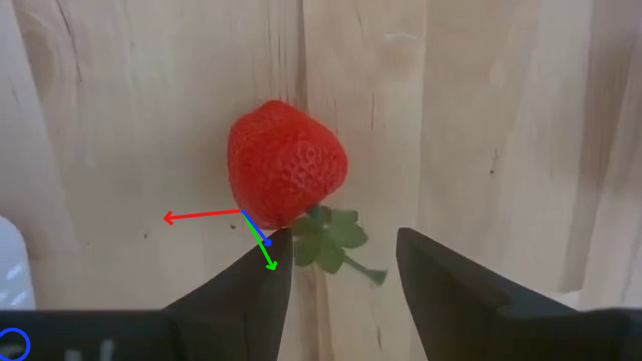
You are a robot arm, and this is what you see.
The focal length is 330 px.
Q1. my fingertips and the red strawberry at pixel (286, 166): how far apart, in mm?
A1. 33 mm

